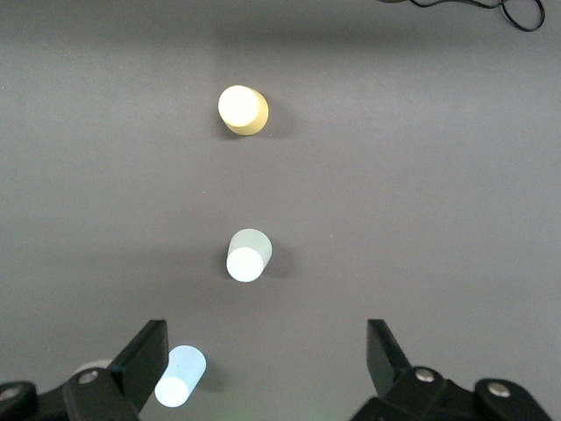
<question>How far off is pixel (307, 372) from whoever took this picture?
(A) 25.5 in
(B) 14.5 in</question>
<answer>A</answer>
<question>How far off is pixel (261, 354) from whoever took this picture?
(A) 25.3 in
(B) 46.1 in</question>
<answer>A</answer>
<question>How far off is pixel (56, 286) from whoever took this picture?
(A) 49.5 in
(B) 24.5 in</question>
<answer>B</answer>
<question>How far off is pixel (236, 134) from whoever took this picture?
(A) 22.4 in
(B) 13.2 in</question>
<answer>A</answer>
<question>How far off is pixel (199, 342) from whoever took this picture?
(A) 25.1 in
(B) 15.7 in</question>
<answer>A</answer>
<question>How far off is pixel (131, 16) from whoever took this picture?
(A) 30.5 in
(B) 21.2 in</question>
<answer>B</answer>
